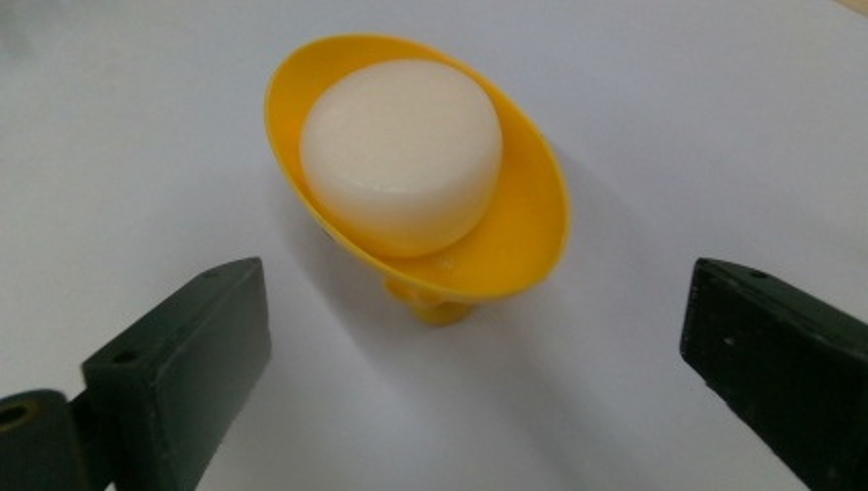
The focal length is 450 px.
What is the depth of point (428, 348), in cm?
16.8
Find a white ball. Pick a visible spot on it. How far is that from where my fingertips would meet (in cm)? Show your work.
Where the fingertips would meet: pixel (468, 271), depth ≈ 11.2 cm
White ball: pixel (402, 144), depth ≈ 13.6 cm
Ahead = object depth − fingertip depth = 13.6 − 11.2 = 2.4 cm
Right of the fingertips ≈ -1.8 cm
Down from the fingertips ≈ -3.7 cm
Straight-line distance = √(ahead² + right² + down²) = √(2.4² + (-1.8)² + (-3.7)²) = 4.8 cm
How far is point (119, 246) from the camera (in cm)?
20.1
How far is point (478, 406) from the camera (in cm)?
15.7
